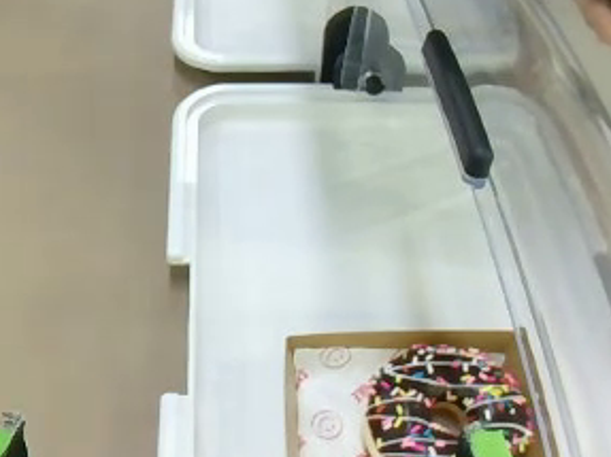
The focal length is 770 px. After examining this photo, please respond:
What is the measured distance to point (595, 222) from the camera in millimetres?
336

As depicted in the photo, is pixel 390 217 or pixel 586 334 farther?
pixel 390 217

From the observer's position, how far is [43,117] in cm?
60.4

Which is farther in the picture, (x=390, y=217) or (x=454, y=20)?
(x=390, y=217)

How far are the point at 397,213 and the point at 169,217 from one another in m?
0.163

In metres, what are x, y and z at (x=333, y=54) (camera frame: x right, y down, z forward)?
(0.024, -0.141, 0.616)

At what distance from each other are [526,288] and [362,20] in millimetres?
337

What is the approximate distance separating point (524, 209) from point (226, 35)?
429 mm

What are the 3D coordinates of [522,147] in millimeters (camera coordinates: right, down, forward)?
(100, -37, 344)

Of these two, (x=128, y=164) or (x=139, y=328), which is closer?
(x=139, y=328)

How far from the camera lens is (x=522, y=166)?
0.337 m

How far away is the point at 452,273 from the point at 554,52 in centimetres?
17.1

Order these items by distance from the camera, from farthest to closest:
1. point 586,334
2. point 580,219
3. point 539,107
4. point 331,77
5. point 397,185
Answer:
point 331,77
point 397,185
point 539,107
point 580,219
point 586,334

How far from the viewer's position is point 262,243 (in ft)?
1.711

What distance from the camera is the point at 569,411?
0.269 metres

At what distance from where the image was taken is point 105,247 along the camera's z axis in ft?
1.699

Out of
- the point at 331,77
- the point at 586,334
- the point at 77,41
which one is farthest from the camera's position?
the point at 77,41

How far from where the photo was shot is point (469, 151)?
1.030ft

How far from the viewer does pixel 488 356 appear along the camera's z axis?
438 mm

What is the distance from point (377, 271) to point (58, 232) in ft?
0.736

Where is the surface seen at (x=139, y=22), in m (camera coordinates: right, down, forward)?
(-0.156, -0.199, 0.707)

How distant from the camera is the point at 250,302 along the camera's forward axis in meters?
0.489

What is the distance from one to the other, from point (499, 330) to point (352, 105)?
0.236 meters
